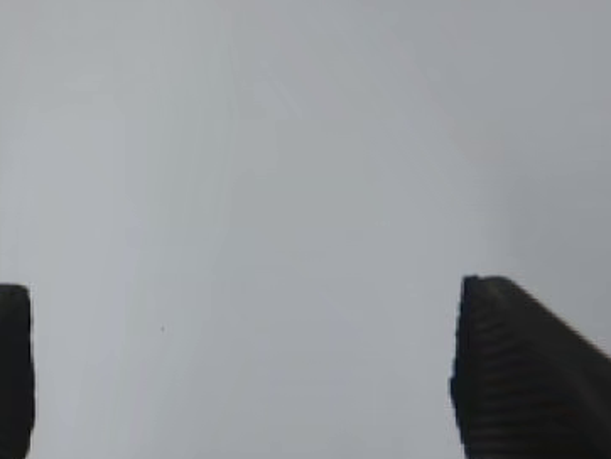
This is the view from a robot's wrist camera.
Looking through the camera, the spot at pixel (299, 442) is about 35.0 cm away.
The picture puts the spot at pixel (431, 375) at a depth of 37.6 cm.
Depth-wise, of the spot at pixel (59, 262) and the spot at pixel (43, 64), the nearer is the spot at pixel (59, 262).
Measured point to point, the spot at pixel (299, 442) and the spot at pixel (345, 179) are 13.6 cm apart.
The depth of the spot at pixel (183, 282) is 37.8 cm.
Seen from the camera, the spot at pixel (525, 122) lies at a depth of 46.3 cm.
